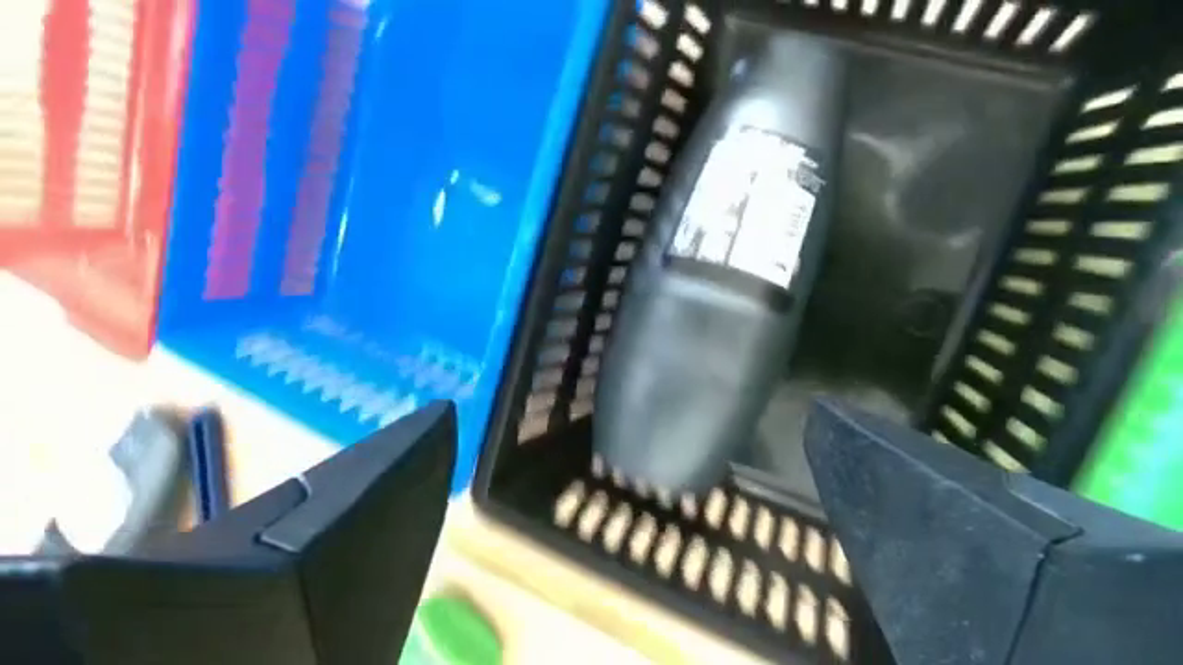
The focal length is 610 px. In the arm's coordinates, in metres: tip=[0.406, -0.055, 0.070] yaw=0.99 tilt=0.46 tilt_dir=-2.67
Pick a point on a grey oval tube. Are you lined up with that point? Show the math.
Grey oval tube: pixel (742, 278)
Going straight down, the gripper lands at: (692, 392)
Offset right in the picture ≈ 0.010 m
Offset up in the picture ≈ 0.027 m
Picture right, in the arm's axes = (cos(yaw), sin(yaw)) = (cos(0.99), sin(0.99)) = (0.549, 0.836)
Picture up, in the arm's axes = (-sin(yaw), cos(yaw)) = (-0.836, 0.549)
Move = offset right · picture right + offset up · picture up = 0.010 · (0.549, 0.836) + 0.027 · (-0.836, 0.549) = (-0.017, 0.023) m
Goal = tip + move = (0.406, -0.055) + (-0.017, 0.023) = (0.389, -0.032) m
Length of the move = √((-0.017)² + 0.023²) = 0.029 m
Lined up (within 0.02 m)? 0.029 ≥ 0.02, so no
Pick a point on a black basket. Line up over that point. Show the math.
Black basket: pixel (1000, 278)
Going straight down, the gripper lands at: (692, 392)
Offset right in the picture ≈ 0.067 m
Offset up in the picture ≈ 0.027 m
Picture right, in the arm's axes = (cos(yaw), sin(yaw)) = (cos(0.99), sin(0.99)) = (0.549, 0.836)
Picture up, in the arm's axes = (-sin(yaw), cos(yaw)) = (-0.836, 0.549)
Move = offset right · picture right + offset up · picture up = 0.067 · (0.549, 0.836) + 0.027 · (-0.836, 0.549) = (0.014, 0.071) m
Goal = tip + move = (0.406, -0.055) + (0.014, 0.071) = (0.420, 0.016) m
Length of the move = √(0.014² + 0.071²) = 0.072 m
Lined up to begin with (within 0.02 m)? 0.072 ≥ 0.02, so no
